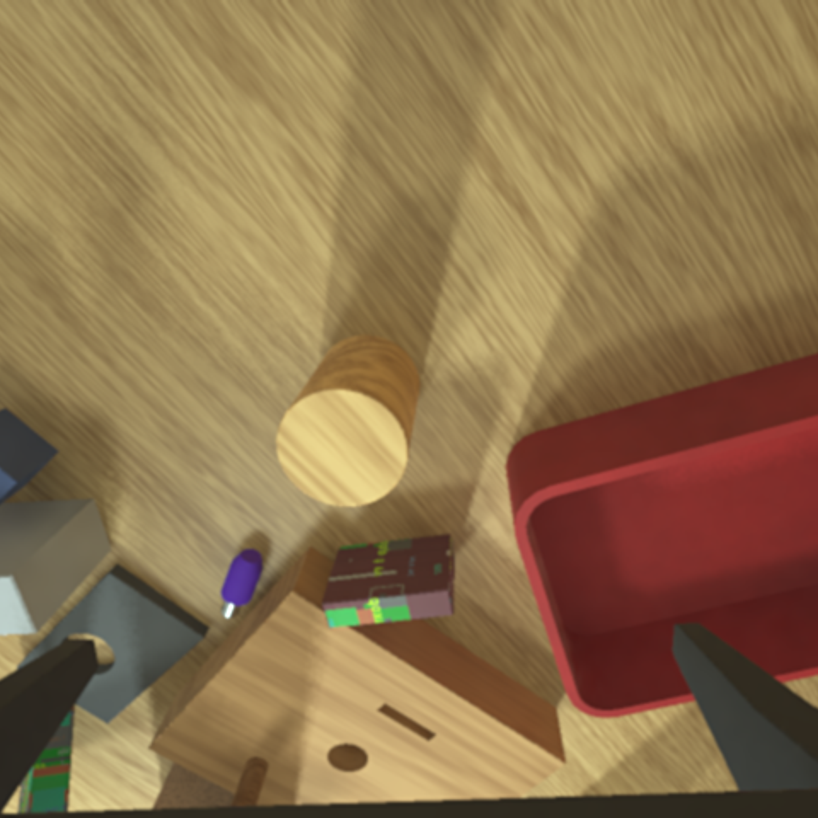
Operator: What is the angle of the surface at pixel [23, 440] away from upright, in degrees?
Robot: 0 deg
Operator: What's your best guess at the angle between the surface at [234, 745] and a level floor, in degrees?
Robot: 0 deg
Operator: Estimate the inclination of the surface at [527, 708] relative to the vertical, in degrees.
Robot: 0 deg
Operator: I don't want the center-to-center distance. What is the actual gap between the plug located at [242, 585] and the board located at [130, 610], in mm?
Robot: 23 millimeters
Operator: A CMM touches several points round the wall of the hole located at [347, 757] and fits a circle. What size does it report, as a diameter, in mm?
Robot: 22 millimeters
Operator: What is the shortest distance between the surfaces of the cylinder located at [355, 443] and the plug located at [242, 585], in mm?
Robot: 86 millimeters
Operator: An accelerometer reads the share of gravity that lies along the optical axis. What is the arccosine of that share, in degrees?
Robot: 23 deg
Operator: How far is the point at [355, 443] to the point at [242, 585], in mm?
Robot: 138 millimeters
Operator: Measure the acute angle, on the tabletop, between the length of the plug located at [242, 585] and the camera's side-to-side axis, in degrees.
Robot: 67 deg
